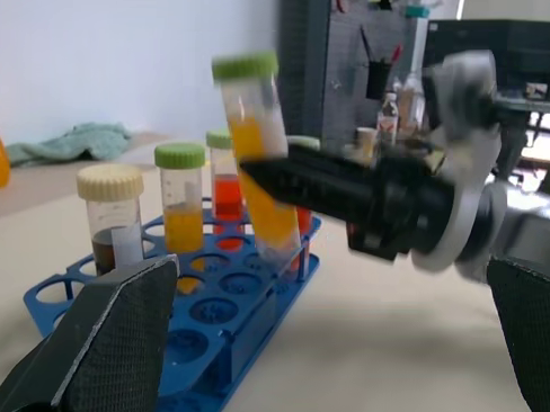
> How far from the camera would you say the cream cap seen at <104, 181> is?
Approximately 23.1 cm
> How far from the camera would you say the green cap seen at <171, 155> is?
Approximately 29.1 cm
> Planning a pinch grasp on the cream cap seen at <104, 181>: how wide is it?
Approximately 3.3 cm
